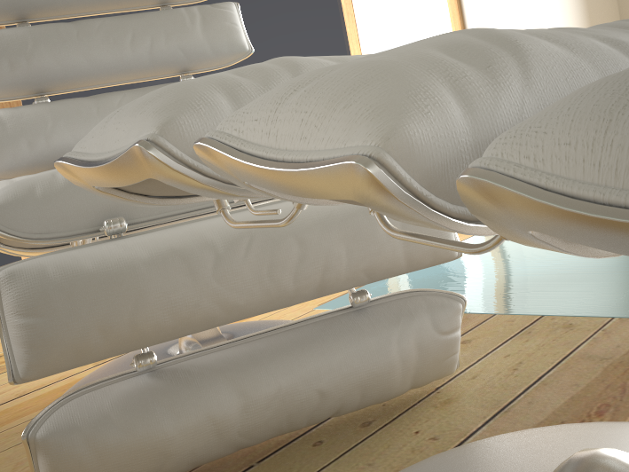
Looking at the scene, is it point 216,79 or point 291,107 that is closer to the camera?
point 291,107

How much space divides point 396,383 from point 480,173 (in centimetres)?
78

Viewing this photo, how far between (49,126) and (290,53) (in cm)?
222

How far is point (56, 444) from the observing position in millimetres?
859

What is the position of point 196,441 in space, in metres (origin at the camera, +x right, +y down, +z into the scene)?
(-0.13, 0.23, 0.91)

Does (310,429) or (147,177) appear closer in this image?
(147,177)

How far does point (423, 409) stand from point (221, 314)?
313mm

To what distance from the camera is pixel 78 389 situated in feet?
2.97

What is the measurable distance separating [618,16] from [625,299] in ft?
17.3

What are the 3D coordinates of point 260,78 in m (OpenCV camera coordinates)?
(-0.03, -0.10, 0.49)

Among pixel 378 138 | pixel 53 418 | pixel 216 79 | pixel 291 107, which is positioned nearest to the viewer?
pixel 378 138

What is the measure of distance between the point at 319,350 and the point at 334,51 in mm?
2920

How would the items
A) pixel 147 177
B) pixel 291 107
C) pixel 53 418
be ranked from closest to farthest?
pixel 291 107
pixel 147 177
pixel 53 418

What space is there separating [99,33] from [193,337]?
2.04 feet

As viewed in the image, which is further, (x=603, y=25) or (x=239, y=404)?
(x=239, y=404)

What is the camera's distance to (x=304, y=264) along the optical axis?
918 millimetres

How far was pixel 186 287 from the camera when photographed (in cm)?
87

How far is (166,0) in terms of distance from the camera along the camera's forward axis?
160cm

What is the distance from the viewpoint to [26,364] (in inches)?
32.7

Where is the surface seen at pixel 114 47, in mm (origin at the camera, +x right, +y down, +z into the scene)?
(-380, -357, 1474)

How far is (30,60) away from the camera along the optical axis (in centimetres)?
141

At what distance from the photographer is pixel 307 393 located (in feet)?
3.15

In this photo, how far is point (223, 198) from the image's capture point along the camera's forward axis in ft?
1.53
